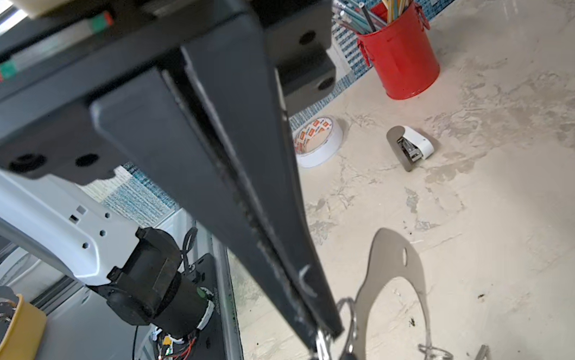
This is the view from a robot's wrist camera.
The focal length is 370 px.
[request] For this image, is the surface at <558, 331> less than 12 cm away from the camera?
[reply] No
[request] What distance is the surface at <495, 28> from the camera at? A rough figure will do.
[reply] Roughly 53 cm
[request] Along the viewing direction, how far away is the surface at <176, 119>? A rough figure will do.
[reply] Roughly 10 cm
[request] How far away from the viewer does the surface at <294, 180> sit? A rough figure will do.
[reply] Roughly 10 cm
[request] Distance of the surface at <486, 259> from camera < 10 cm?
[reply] No
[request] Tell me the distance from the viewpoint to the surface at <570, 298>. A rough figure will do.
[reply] Roughly 26 cm
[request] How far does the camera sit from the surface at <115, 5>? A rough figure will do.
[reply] Roughly 11 cm
